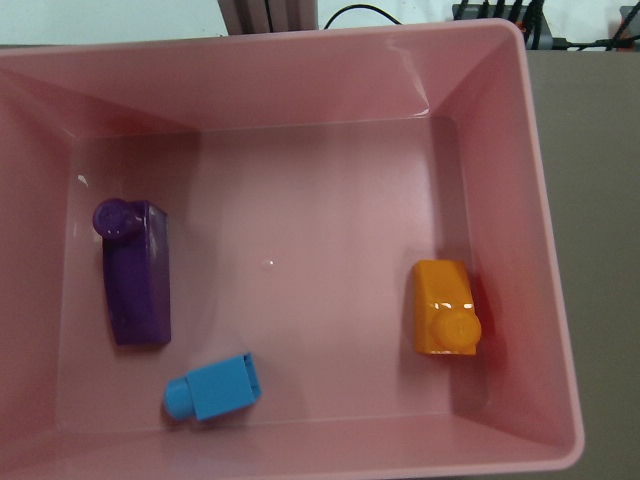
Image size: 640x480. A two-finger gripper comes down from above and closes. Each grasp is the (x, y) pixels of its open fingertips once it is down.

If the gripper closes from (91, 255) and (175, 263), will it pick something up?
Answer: Yes

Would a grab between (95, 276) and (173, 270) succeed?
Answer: Yes

